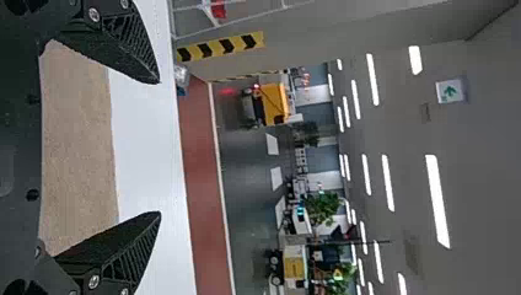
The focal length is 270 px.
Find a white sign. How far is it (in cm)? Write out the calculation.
Position in the image: (450, 91)
Opposite edges: (448, 80), (452, 102)
Size in the image = sqrt((452 - 448)^2 + (102 - 80)^2) = 22 px
Actual size ≈ 22.7 cm
Depth = focal length * actual size / size in the image = 270 * 22.7 / 22 = 278.6 cm
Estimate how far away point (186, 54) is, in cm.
226.1
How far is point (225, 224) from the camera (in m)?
3.260
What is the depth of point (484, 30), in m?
2.334
